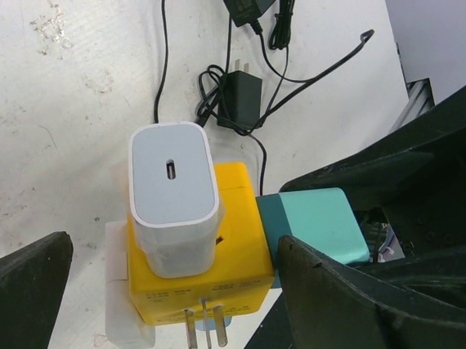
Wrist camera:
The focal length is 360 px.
If pixel rows were numbered from the bottom of the photo upward, which of the white charger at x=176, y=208 or the yellow plastic cube socket would sit on a lower-numbered row? The yellow plastic cube socket.
If a loop walks image rows from top to bottom, which of the yellow plastic cube socket or the white charger does it hit last? The yellow plastic cube socket.
